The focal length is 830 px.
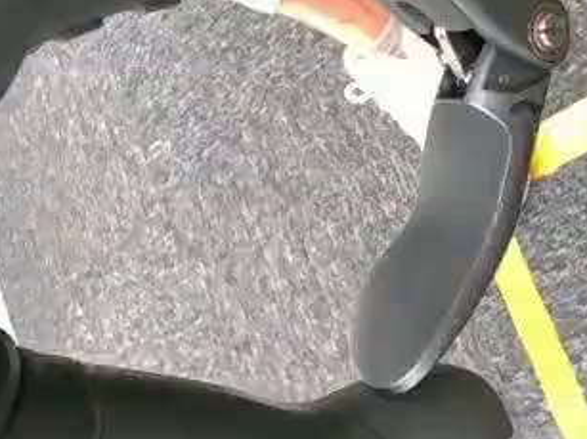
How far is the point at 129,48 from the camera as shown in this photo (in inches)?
46.80

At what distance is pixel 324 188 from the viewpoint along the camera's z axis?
3.007 feet

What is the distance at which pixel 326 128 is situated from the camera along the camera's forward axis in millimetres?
904

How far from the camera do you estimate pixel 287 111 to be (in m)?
0.949

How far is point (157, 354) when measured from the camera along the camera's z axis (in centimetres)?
119.6

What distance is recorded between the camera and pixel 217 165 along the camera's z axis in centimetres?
105.6

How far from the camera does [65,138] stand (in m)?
1.338

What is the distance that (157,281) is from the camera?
3.866 feet

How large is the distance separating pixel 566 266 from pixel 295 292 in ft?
1.182

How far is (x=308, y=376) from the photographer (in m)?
0.971

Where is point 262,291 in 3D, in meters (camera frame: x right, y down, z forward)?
(-0.030, 0.082, 1.014)

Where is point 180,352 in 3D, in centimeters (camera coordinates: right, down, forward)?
(-13.5, 16.8, 115.4)

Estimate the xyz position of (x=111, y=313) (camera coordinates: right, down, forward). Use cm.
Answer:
(-24.3, 12.9, 127.5)

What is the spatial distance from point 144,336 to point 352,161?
0.475 meters
